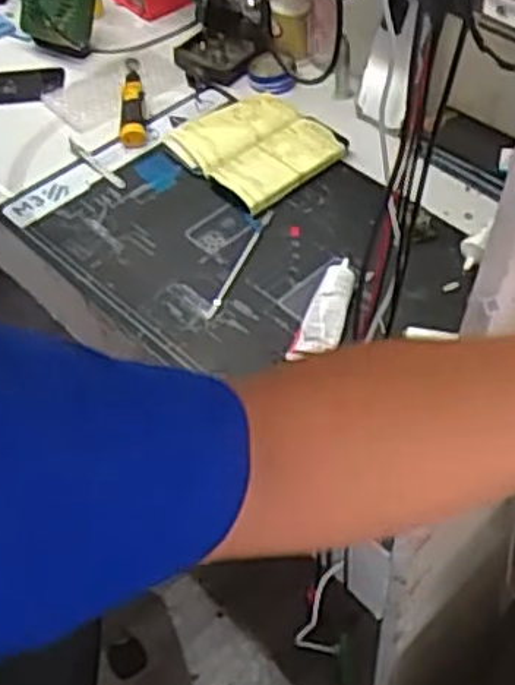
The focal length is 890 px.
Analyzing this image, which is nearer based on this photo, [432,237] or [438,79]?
[438,79]

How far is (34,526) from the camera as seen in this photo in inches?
11.50

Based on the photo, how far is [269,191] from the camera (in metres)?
0.966

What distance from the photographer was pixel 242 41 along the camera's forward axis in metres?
1.094

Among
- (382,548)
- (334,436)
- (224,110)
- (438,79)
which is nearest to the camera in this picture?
(334,436)

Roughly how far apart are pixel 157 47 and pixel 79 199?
9.98 inches

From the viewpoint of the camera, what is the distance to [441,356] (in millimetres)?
405

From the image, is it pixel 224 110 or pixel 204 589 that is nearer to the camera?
pixel 224 110

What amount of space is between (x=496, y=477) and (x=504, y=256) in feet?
0.524

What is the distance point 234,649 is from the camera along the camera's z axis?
1.440m

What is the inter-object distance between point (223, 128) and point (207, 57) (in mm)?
128

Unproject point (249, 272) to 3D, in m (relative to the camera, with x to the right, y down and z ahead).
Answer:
(-0.008, -0.071, 0.908)

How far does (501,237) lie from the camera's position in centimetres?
49.9

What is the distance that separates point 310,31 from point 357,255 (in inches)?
13.63

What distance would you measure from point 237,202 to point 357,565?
0.408m

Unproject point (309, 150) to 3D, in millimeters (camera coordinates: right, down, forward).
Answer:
(59, -218, 994)

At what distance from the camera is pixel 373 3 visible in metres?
0.980

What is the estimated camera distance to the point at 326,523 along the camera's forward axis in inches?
15.78

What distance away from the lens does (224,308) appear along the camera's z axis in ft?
2.898

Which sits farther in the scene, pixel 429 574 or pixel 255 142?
pixel 255 142

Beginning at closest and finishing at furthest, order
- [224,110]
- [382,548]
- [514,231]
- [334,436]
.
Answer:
[334,436] → [514,231] → [382,548] → [224,110]

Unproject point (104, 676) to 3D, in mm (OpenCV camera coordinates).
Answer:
(-227, 497, 1418)

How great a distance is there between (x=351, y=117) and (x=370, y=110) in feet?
0.086
